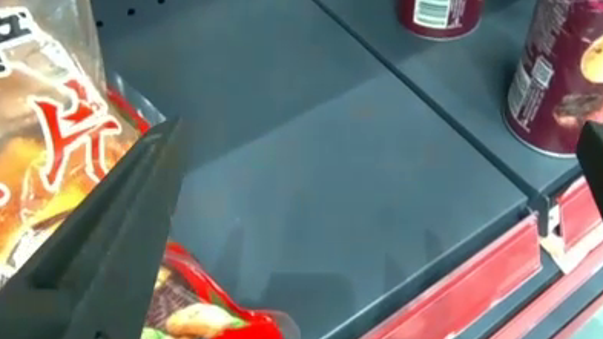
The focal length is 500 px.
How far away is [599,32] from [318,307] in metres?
0.196

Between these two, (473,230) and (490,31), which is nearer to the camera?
(473,230)

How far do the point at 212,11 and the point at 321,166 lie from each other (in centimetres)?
18.1

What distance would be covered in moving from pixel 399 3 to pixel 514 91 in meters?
0.122

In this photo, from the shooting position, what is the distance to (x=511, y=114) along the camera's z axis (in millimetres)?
310

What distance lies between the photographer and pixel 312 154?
320 mm

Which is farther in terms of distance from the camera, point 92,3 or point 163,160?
point 92,3

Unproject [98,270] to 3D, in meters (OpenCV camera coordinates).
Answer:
(-0.033, 0.017, 0.087)

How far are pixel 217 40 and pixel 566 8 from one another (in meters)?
0.247

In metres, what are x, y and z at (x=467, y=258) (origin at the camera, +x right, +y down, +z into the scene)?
(0.090, 0.049, 0.270)

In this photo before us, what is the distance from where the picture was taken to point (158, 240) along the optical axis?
11.2 cm

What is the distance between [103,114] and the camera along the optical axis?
23.4 centimetres

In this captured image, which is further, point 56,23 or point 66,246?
point 56,23

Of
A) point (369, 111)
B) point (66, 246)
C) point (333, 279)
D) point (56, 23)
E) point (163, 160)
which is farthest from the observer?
point (369, 111)

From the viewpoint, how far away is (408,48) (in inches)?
14.62

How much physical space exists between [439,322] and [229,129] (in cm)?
17.7

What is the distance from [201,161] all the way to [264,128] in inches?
1.79

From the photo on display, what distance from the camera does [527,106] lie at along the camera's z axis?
295 mm

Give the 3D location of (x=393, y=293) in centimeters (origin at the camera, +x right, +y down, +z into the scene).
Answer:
(4.8, 6.4, 25.9)

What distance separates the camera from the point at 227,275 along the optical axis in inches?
10.81

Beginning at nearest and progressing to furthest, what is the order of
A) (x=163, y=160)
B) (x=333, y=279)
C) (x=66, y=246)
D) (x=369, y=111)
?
(x=66, y=246), (x=163, y=160), (x=333, y=279), (x=369, y=111)

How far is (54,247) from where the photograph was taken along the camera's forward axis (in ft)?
0.297

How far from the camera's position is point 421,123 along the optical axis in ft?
1.076
